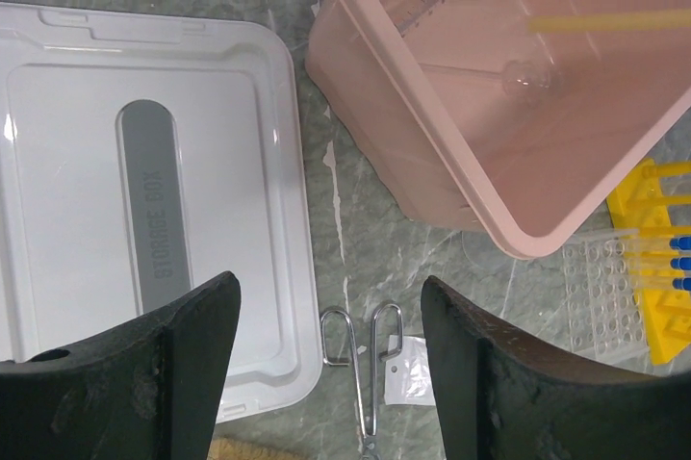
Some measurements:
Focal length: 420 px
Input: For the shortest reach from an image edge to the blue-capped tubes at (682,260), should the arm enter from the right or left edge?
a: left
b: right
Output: b
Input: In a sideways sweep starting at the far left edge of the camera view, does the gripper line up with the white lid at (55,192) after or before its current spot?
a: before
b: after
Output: a
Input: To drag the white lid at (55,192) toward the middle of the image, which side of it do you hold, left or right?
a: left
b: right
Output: b
